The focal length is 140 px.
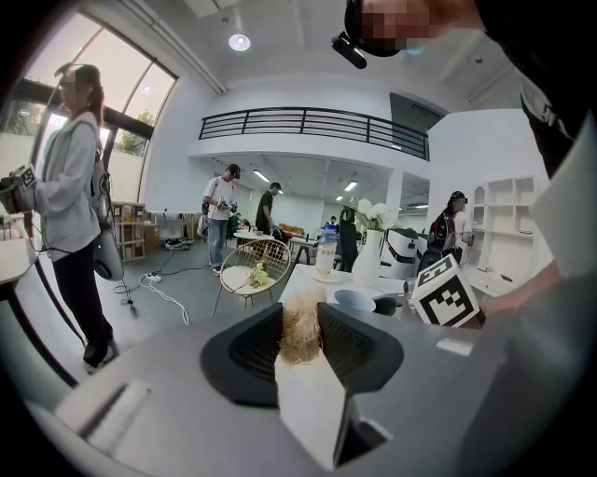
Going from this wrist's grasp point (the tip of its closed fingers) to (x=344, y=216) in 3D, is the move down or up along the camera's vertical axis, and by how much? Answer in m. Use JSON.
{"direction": "up", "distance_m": 0.233}

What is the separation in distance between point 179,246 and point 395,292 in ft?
11.71

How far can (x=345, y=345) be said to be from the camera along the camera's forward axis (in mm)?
70

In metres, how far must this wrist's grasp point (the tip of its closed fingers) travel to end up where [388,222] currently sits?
0.40

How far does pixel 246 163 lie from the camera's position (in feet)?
13.47

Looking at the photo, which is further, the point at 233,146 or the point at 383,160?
the point at 233,146

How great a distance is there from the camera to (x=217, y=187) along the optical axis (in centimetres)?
176.8

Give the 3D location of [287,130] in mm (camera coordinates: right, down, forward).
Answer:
(-218, -2484, 2859)

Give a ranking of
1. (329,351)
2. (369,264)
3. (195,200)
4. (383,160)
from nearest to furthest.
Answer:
(329,351), (369,264), (383,160), (195,200)

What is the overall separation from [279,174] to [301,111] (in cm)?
235.4

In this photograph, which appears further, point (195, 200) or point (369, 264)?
point (195, 200)

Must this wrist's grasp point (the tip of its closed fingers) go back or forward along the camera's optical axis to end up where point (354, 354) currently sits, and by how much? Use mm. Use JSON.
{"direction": "back", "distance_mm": 48}

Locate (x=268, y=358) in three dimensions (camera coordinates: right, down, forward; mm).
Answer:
(-21, 87, 81)

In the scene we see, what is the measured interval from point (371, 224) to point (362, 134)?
3385 millimetres

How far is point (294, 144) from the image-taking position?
273.3 cm

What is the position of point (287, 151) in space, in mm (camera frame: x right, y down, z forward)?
(-201, -1836, 2772)

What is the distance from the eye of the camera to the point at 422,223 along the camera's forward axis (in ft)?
12.93

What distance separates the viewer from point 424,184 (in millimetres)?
2684

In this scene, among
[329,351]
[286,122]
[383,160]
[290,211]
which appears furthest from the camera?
[290,211]

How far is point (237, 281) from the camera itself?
2.890 ft

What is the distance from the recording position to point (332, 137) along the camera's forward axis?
2.60 m

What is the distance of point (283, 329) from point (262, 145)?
354.3 centimetres

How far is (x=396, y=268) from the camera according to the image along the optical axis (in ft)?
5.82

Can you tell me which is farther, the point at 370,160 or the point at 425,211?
the point at 425,211

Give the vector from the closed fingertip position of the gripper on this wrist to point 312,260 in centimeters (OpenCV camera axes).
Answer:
(18.2, 23.9, 155.1)

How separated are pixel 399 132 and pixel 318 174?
253.1 cm

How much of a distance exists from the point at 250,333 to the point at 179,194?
14.671 feet
